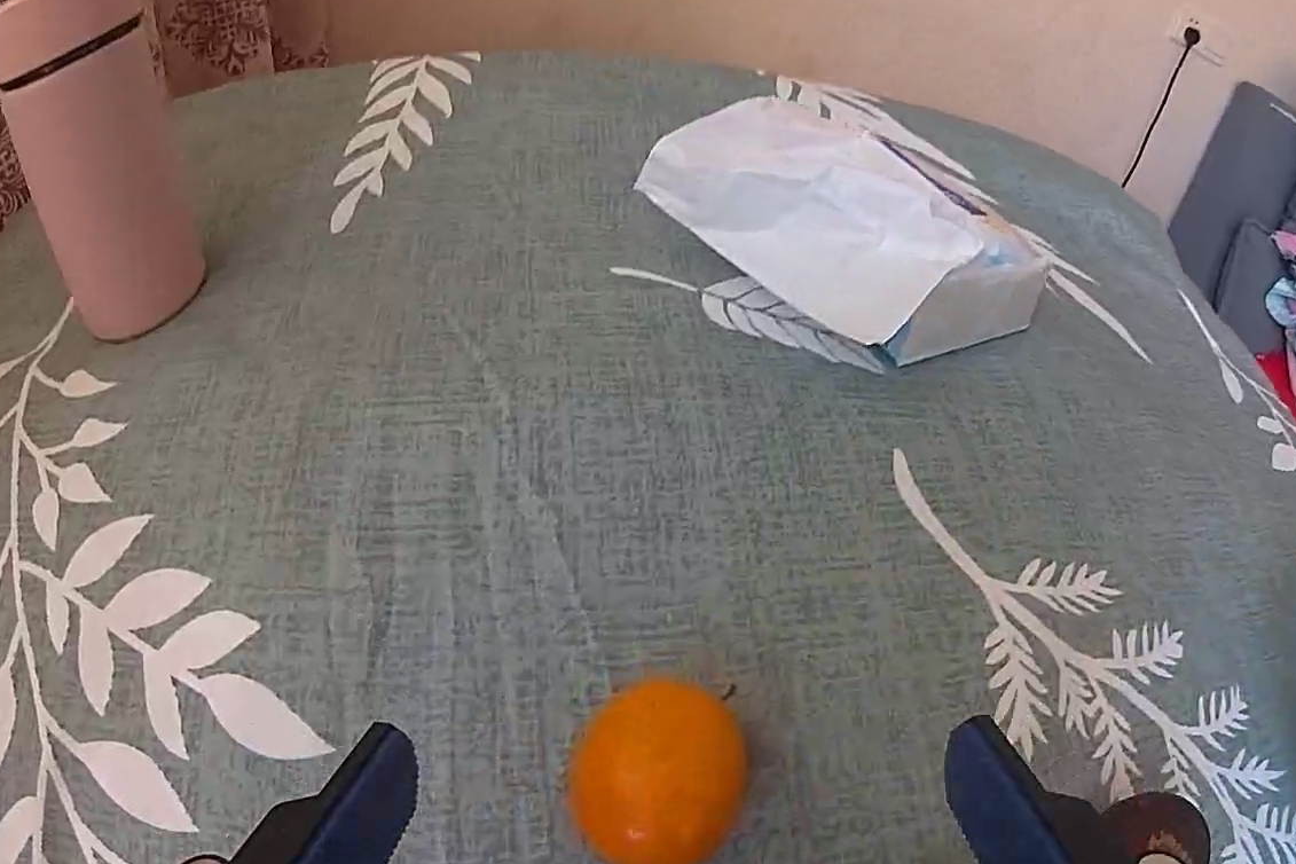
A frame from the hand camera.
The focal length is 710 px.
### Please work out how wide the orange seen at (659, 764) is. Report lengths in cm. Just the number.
3.7

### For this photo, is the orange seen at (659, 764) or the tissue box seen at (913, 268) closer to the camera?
orange

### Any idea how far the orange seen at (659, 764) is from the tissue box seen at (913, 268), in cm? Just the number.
18.3

